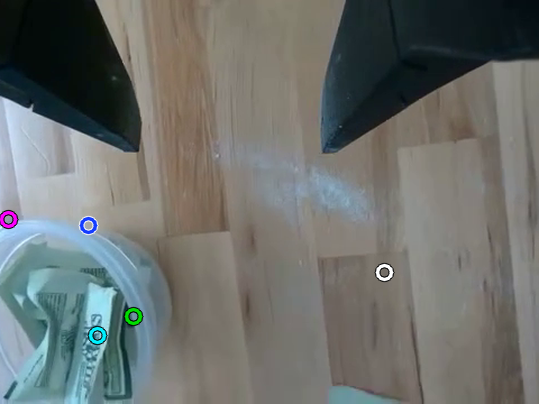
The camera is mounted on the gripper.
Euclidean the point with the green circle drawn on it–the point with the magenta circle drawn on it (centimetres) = 13.5
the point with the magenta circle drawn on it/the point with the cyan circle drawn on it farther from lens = point with the magenta circle drawn on it
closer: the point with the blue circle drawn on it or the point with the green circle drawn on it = point with the green circle drawn on it
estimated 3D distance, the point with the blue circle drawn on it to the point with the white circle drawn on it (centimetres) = 16.8
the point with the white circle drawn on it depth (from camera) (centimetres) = 18.0
